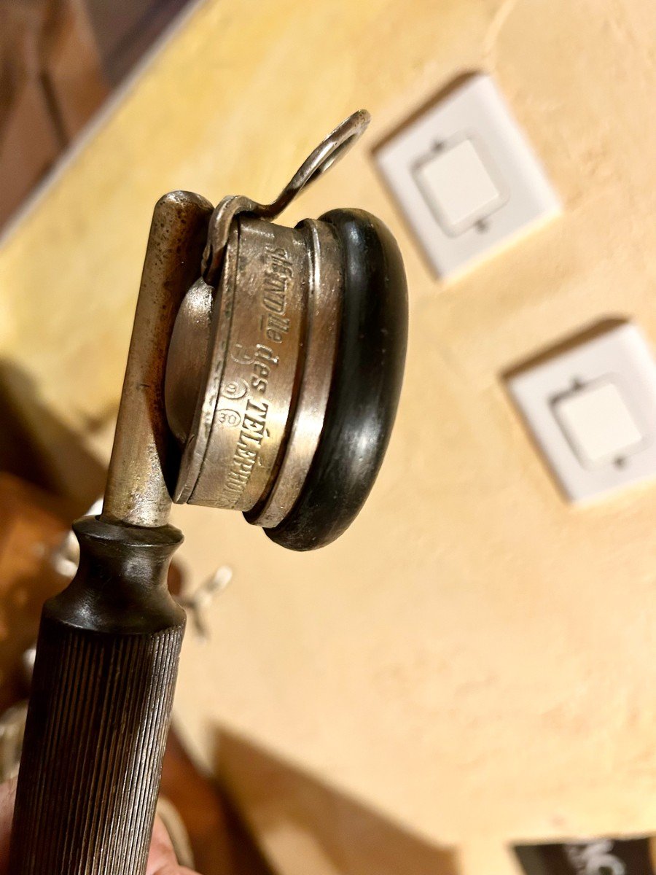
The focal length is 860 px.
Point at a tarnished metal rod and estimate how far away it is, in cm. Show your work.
Position in the image: (147, 364)
Opposite edges: (131, 522), (181, 192)
Size in pixels = sqrt((181 - 131)^2 + (522 - 192)^2) = 334 px
Real size ≈ 6.7 cm
Distance from the camera = focal length * real size / size in pixels = 860 * 6.7 / 334 = 17.3 cm
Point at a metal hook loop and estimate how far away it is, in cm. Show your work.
Position in the image: (287, 193)
Opposite edges: (201, 265), (369, 114)
Size in pixels = sqrt((369 - 201)^2 + (265 - 114)^2) = 226 px
Real size ≈ 4.2 cm
Distance from the camera = focal length * real size / size in pixels = 860 * 4.2 / 226 = 16.0 cm
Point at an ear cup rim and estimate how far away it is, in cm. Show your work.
Position in the image: (354, 385)
Opposite edges: (323, 545), (383, 224)
Size in pixels = sqrt((383 - 323)^2 + (545 - 224)^2) = 327 px
Real size ≈ 5.8 cm
Distance from the camera = focal length * real size / size in pixels = 860 * 5.8 / 327 = 15.3 cm
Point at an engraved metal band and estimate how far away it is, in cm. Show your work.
Position in the image: (312, 373)
Opposite edges: (280, 520), (331, 227)
Size in pixels = sqrt((331 - 280)^2 + (520 - 227)^2) = 297 px
Real size ≈ 5.4 cm
Distance from the camera = focal length * real size / size in pixels = 860 * 5.4 / 297 = 15.6 cm
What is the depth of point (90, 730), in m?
0.170
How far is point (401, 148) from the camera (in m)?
0.253
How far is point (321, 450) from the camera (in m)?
0.154
